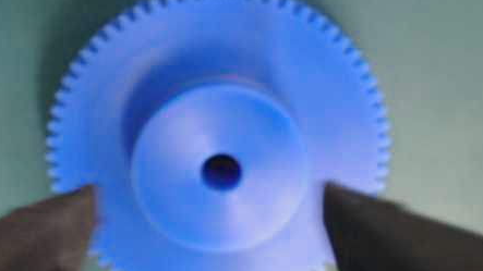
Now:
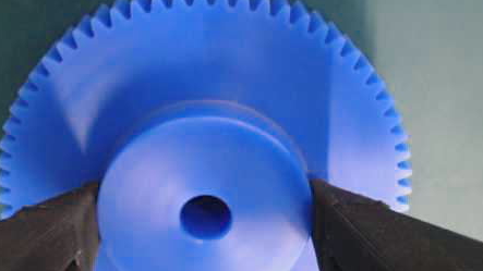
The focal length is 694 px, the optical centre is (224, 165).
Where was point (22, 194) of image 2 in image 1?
[67, 153]
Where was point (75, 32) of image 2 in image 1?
[120, 18]
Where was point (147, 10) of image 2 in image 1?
[180, 1]
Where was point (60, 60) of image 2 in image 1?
[106, 40]
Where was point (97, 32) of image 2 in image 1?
[138, 18]
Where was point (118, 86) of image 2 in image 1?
[153, 62]
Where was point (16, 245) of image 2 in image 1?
on the gripper
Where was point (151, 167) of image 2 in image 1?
[178, 126]
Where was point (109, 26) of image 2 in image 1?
[148, 13]
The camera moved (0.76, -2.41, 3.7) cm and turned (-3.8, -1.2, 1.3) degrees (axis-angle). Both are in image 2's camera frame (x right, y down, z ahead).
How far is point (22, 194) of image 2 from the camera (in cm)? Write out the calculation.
Same point in image 1: (67, 153)
Lens distortion: small
With the camera's turn undone = (67, 153) rotated by (3.8, 1.2, -1.3) degrees = (81, 110)
Shift in y = 110 − 194 = -84 px
Pixels from centre = 110 − 165 = -55 px
Depth = (focal length × move down − pixels from centre × move ahead) / shift = (694 × (-2.41) − (-55) × 3.7) / (-84) = (-1672.54 − (-203.5)) / (-84) = -1469.04 / (-84) = 17.5 cm
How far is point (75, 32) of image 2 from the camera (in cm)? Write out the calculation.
Same point in image 1: (120, 18)
Lens distortion: small
With the camera's turn undone = (120, 18) rotated by (3.8, 1.2, -1.3) degrees = (129, -28)
Shift in y = -28 − 32 = -60 px
Pixels from centre = -28 − 165 = -193 px
Depth = (focal length × move down − pixels from centre × move ahead) / shift = (694 × (-2.41) − (-193) × 3.7) / (-60) = (-1672.54 − (-714.1)) / (-60) = -958.44 / (-60) = 16.0 cm
